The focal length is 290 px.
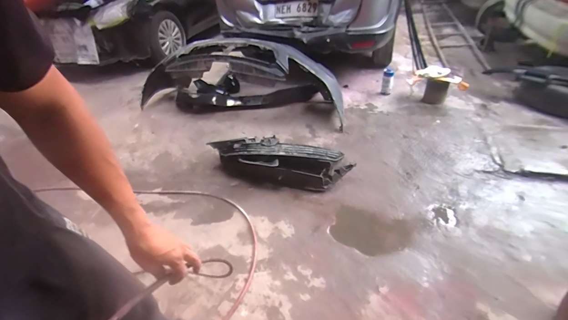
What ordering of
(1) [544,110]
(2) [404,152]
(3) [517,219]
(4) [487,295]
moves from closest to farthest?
(4) [487,295] < (3) [517,219] < (2) [404,152] < (1) [544,110]

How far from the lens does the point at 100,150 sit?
426mm

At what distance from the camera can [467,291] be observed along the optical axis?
1116 mm

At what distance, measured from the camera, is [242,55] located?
212.6cm

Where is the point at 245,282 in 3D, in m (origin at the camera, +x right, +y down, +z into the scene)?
(-0.161, 0.518, 1.223)

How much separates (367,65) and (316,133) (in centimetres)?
108.7

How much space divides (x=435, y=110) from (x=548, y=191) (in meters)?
0.810

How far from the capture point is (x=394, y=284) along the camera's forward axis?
3.824 feet

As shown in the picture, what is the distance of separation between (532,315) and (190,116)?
91.72 inches

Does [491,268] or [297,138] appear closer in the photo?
[491,268]

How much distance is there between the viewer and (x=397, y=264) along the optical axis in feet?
4.030

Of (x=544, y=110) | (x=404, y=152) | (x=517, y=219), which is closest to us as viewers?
(x=517, y=219)

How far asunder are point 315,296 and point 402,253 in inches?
17.25

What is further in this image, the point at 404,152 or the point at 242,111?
the point at 242,111

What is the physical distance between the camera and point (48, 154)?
1.343ft

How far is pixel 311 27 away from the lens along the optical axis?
2206 millimetres

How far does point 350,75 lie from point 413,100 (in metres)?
0.803

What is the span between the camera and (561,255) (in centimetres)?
118.6

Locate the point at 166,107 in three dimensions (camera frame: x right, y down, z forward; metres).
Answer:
(-0.997, -0.447, 2.456)

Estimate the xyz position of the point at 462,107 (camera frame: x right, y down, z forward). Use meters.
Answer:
(1.255, -0.366, 2.028)

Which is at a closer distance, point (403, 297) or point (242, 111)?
point (403, 297)

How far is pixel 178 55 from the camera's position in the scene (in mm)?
2192

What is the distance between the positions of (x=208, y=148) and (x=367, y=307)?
4.412 ft
